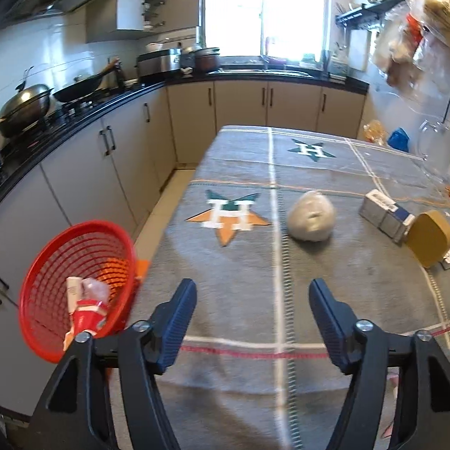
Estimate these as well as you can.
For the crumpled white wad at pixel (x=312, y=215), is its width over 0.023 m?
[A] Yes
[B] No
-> [A]
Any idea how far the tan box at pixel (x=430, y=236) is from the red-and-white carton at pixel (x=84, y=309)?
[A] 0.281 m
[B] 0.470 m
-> [B]
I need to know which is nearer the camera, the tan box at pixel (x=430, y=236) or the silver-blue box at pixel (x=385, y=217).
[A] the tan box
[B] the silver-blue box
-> [A]
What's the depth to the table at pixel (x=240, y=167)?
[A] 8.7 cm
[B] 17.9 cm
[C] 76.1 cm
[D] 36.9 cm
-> [D]
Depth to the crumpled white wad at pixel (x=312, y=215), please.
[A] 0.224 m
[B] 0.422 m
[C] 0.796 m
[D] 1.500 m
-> [A]
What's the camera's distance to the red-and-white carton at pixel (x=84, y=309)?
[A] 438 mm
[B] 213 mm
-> [B]
